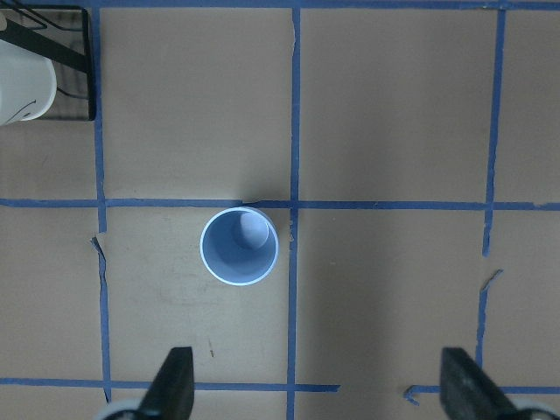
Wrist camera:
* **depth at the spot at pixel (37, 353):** 52.7 cm.
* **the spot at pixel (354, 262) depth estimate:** 51.0 cm.
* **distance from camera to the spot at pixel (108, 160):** 50.2 cm.
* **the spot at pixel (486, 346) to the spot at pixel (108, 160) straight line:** 53.3 cm.
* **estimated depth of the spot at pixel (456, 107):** 48.9 cm.
